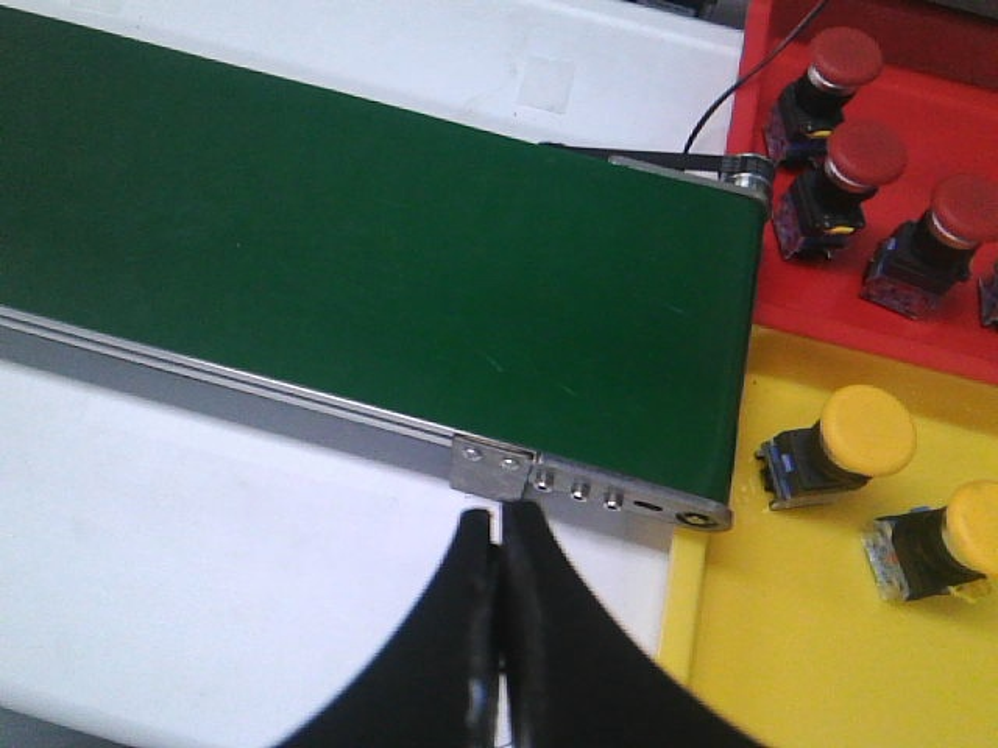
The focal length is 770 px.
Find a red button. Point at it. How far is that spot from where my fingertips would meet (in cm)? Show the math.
Where the fingertips would meet: pixel (513, 566), depth ≈ 11.7 cm
Red button: pixel (847, 58), depth ≈ 39.4 cm
Ahead = object depth − fingertip depth = 39.4 − 11.7 = 27.7 cm
Right of the fingertips ≈ 17.7 cm
Down from the fingertips ≈ -18.3 cm
Distance = √(ahead² + right² + down²) = √(27.7² + 17.7² + (-18.3)²) = 37.6 cm
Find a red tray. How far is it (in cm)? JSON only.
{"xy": [933, 92], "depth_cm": 49.4}
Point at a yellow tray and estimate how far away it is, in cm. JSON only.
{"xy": [782, 635], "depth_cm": 34.4}
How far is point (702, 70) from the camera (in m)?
0.490
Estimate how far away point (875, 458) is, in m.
0.301
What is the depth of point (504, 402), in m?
0.307
